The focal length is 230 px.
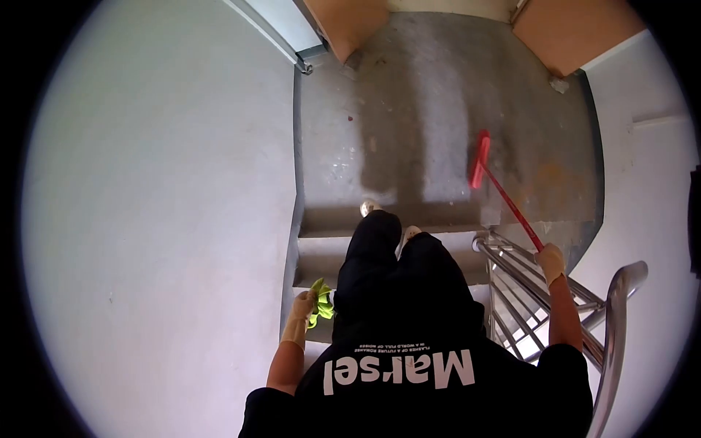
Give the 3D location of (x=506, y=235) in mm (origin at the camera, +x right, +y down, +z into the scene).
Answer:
(1111, 96, 1489)

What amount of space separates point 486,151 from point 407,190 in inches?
21.77

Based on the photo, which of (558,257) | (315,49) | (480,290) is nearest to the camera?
(558,257)

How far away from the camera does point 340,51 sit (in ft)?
3.684

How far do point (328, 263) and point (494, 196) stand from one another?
1.214 metres

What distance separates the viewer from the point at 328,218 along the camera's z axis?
144.0 centimetres

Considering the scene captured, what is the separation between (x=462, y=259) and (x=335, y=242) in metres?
0.768

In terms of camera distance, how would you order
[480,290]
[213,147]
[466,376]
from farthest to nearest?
[480,290] > [213,147] > [466,376]

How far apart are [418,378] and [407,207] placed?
127.6cm

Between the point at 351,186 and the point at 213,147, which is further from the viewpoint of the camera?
the point at 351,186

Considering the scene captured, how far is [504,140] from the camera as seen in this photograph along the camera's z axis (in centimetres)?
123.2

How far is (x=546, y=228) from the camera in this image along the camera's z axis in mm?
1418

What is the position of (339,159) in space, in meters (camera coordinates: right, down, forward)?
(-0.158, -0.414, 1.417)

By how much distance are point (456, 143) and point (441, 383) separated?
1438 mm

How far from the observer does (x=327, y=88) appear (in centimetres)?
132.9

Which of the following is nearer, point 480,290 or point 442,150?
point 480,290

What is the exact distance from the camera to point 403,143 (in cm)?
134.3

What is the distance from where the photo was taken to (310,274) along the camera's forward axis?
4.862 ft

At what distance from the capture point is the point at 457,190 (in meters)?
1.360

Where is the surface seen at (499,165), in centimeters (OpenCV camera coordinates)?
(92.5, -38.8, 129.3)

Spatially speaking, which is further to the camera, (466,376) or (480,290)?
(480,290)

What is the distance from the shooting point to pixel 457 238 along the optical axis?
47.63 inches

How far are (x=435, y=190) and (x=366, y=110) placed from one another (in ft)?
2.245
